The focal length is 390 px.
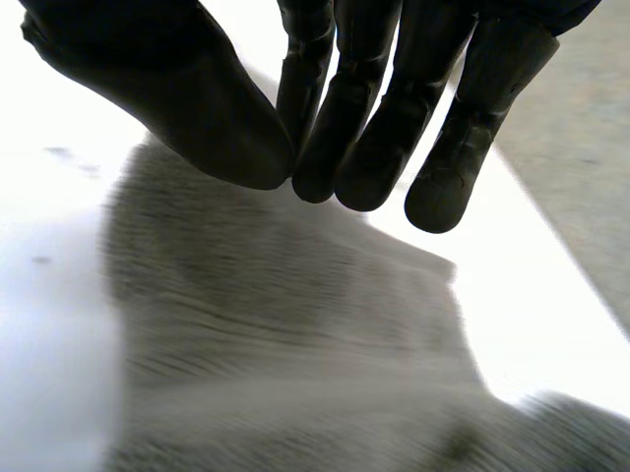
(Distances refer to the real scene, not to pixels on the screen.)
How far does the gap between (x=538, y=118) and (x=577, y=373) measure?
1.630 feet

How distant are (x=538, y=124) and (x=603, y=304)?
326mm

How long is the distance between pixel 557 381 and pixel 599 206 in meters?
0.40

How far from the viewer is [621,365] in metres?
0.45

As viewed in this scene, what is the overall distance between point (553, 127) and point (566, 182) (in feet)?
0.34

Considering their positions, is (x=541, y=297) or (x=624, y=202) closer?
(x=541, y=297)

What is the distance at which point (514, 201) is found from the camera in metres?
0.58

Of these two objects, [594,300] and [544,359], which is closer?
[544,359]

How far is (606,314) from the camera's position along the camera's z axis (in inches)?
21.27

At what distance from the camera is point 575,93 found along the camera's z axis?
647 millimetres

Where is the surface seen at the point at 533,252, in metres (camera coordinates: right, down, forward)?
(0.283, 0.025, 0.493)

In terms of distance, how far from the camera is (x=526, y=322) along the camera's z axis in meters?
0.36

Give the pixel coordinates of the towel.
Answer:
(295,334)

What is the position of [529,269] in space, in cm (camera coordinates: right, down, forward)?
(25.1, 4.3, 44.4)

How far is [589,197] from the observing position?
60.6 centimetres

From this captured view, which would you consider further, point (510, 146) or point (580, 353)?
point (510, 146)

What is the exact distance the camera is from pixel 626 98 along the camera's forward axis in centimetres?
58.8

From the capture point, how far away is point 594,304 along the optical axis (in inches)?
20.71
